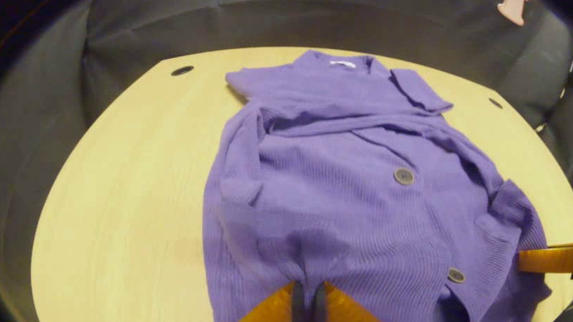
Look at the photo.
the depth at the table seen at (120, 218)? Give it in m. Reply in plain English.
That's 0.209 m.

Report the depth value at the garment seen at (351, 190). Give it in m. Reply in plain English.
Maybe 0.210 m.

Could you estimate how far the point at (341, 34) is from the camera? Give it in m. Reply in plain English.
Estimated at 0.541 m.

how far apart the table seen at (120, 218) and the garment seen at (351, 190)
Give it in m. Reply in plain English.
About 0.270 m.

